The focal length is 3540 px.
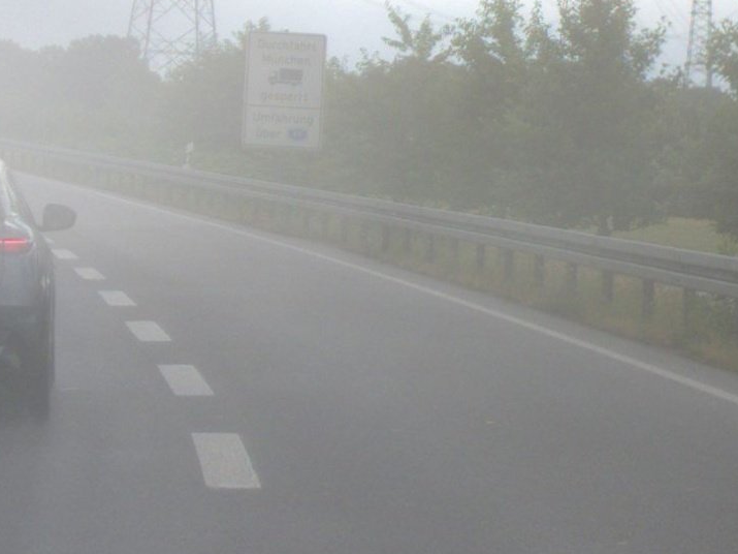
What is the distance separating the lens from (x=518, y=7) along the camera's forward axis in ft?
231

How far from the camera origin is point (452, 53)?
259 ft

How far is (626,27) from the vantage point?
58797 millimetres

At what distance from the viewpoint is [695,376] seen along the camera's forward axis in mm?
24337

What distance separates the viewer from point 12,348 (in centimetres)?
1846

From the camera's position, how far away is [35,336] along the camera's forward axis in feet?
60.7

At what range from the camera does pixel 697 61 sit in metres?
58.6

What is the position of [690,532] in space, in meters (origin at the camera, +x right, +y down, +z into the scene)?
(1.31, 1.04, 14.56)

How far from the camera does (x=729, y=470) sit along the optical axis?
1709 centimetres

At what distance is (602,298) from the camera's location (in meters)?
33.1
